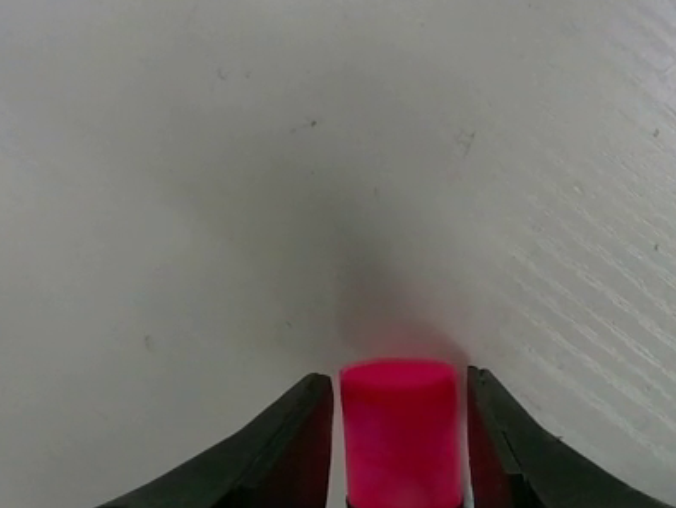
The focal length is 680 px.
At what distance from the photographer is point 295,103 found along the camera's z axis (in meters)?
0.153

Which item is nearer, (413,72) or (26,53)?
(413,72)

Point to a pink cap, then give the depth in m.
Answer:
(399, 438), 0.144 m

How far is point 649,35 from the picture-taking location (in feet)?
0.427

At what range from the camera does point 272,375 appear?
167 mm

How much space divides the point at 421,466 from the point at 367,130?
0.243 ft

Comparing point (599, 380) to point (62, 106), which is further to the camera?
point (62, 106)

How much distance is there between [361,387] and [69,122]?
0.304 feet

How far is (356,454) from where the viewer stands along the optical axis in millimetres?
150

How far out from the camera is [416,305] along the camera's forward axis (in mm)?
154

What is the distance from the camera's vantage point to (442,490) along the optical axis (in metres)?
0.147

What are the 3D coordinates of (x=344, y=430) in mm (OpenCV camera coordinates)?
(2, 41, 155)

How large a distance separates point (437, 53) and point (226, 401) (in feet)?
0.319

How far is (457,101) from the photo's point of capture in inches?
5.62

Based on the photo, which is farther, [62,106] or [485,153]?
[62,106]

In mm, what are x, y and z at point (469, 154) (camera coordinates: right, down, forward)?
(28, -21, 144)

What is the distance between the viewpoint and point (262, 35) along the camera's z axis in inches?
5.97

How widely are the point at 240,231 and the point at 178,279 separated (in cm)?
2.1
